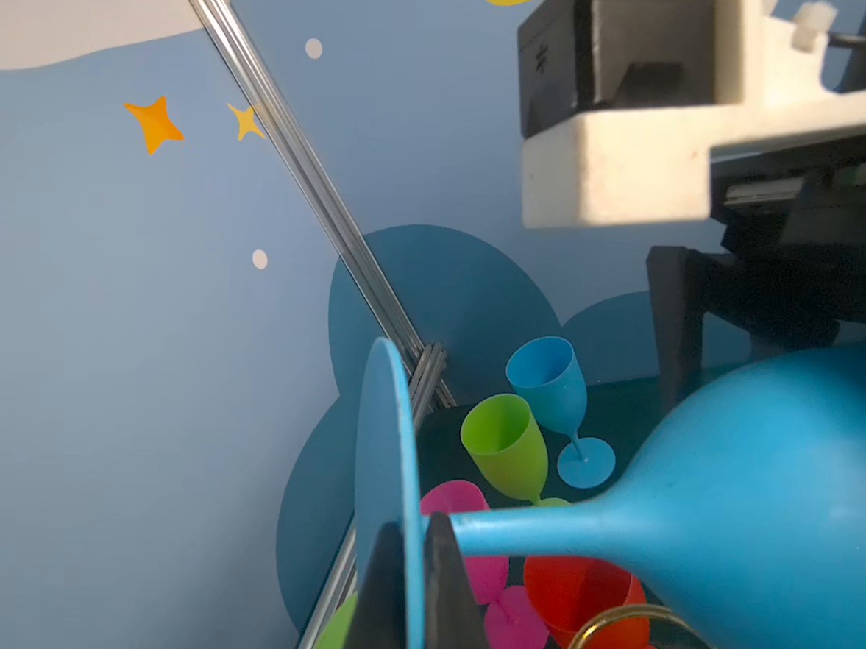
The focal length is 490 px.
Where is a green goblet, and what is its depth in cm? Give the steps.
Position in the image: (517, 457)
Endpoints: (477, 467), (543, 438)
Span in the image = sqrt((543 - 477)**2 + (467 - 438)**2) = 72 px
Actual span ~ 7.5 cm
Distance = focal length * actual span / span in the image = 490 * 7.5 / 72 = 51.0 cm
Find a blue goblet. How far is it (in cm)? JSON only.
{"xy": [557, 399], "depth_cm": 56.6}
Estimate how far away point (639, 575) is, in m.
0.102
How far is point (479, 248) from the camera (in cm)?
75.2
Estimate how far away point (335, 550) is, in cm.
64.9
